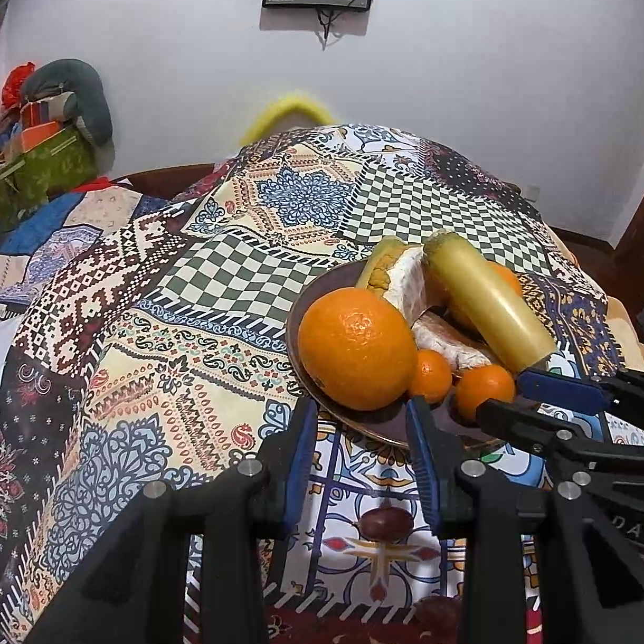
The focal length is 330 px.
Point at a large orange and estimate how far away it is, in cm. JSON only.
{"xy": [358, 352], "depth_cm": 14.9}
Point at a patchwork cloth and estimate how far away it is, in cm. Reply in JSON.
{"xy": [147, 366], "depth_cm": 16.9}
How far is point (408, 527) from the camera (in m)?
0.146
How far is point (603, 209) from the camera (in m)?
1.593
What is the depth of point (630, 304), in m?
1.457
